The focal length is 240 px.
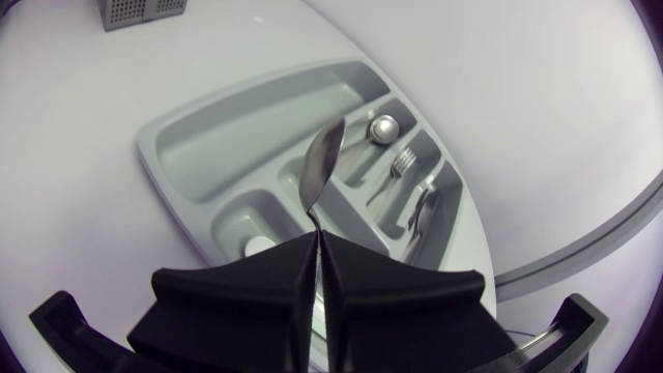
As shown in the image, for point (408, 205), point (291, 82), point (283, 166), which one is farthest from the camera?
point (408, 205)

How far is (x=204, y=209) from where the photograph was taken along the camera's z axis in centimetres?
14.3

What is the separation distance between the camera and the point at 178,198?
138 mm

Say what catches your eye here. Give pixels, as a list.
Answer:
- spoon [322,156]

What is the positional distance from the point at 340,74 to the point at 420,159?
0.192m

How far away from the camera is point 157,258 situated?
0.136m

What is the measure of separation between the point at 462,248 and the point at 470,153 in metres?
0.291

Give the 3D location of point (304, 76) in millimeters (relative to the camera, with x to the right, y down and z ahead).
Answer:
(-22, -119, 268)

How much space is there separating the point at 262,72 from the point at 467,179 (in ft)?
1.918

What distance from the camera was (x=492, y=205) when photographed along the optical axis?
0.554 metres

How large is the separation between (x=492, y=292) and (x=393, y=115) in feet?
1.444

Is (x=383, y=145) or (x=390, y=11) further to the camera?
(x=390, y=11)

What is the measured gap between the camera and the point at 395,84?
57.1 cm

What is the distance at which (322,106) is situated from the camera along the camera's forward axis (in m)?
0.328

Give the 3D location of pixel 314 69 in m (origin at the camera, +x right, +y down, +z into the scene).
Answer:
(-0.009, -0.130, 0.272)

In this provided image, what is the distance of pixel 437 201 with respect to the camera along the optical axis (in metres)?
0.364

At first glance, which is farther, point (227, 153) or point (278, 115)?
point (278, 115)

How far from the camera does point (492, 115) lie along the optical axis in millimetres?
458
